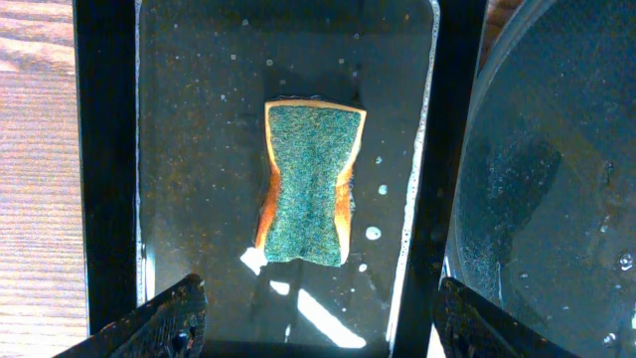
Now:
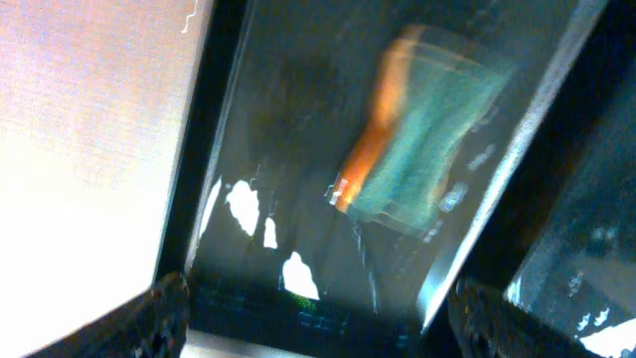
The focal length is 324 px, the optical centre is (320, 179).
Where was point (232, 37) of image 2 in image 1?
[124, 136]
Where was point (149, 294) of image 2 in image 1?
on the gripper
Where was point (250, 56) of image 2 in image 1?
[148, 146]
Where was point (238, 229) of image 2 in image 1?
hidden
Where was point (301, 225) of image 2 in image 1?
[237, 285]
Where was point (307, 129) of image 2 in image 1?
[216, 197]
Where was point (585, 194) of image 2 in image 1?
[501, 194]
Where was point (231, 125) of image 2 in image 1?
[147, 209]
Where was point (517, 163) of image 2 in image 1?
[422, 181]
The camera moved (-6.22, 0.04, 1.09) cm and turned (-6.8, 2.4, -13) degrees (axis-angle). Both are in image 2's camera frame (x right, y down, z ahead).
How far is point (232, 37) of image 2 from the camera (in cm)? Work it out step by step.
Match in image 1: (124, 136)
Lens distortion: small
Corrected for the turn = (124, 136) rotated by (6.8, -2.4, 13) degrees = (119, 47)
Disparity in x = 119 - 232 = -113 px
Pixels from centre = 119 - 320 = -201 px
Depth = (focal length × move right - pixels from centre × move ahead) / disparity = (324 × (-6.22) - (-201) × 1.09) / (-113) = (-2015.28 - (-219.09)) / (-113) = -1796.19 / (-113) = 15.9 cm
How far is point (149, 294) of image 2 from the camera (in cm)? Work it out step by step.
Match in image 1: it moves with the camera, so can't triangulate
Depth by eye ≈ 7.7 cm
